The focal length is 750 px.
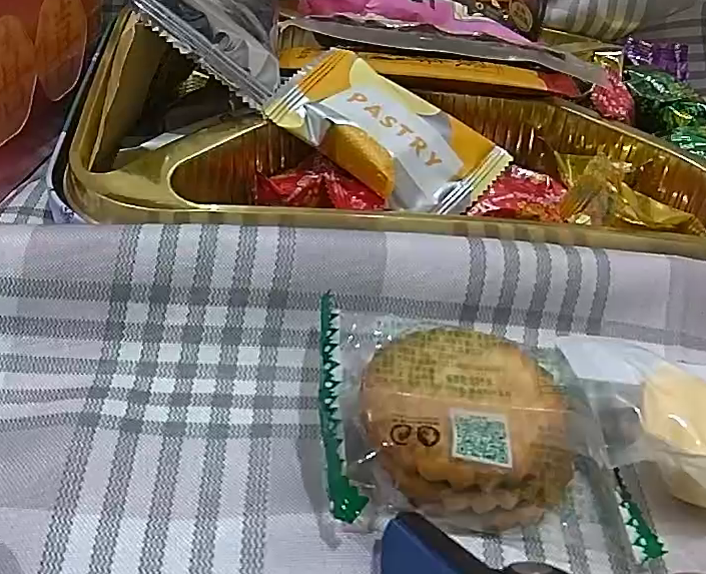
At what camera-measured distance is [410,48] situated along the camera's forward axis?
10.94 inches

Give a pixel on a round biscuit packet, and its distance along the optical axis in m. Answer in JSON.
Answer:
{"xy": [467, 425], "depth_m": 0.161}

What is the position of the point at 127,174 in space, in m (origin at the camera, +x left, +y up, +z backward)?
(0.070, 0.036, -0.226)

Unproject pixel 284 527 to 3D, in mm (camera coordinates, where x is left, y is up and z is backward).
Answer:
(14, -52, -154)

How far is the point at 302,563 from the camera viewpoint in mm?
148

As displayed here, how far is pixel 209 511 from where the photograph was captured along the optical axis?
0.509ft

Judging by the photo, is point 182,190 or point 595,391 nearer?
point 595,391

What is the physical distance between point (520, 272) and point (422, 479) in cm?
8.3

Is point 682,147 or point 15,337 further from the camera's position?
point 682,147

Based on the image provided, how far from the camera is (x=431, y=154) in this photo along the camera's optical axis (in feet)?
0.796

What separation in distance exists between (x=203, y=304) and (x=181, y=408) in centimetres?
3.2

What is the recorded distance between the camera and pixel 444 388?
0.554 ft

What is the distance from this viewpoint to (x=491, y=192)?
248 millimetres

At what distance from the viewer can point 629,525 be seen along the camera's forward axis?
167 mm

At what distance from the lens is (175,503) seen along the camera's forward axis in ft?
0.511

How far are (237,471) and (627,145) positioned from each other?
20.6 cm

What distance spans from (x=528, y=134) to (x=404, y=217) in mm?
87

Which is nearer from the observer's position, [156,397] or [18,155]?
[156,397]
